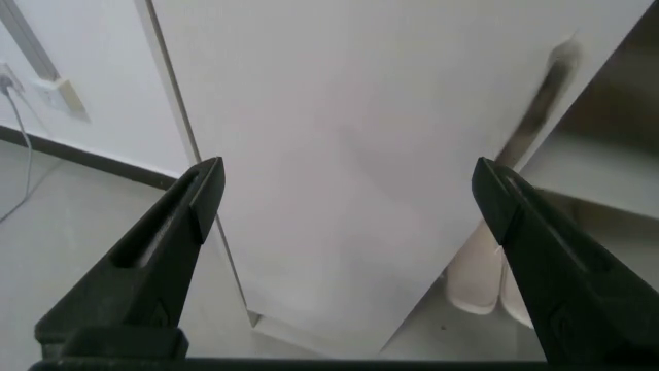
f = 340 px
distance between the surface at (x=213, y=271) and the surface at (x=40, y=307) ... 40 centimeters
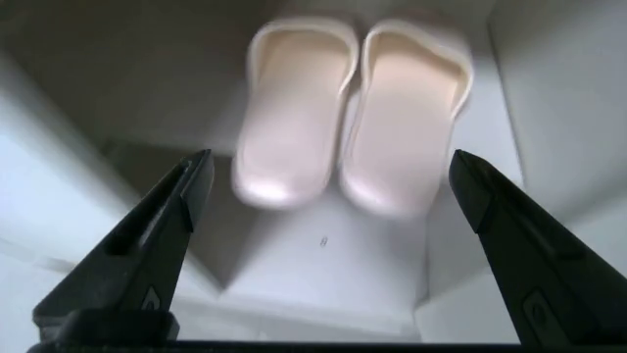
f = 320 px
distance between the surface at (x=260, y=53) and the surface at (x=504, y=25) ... 23 centimeters
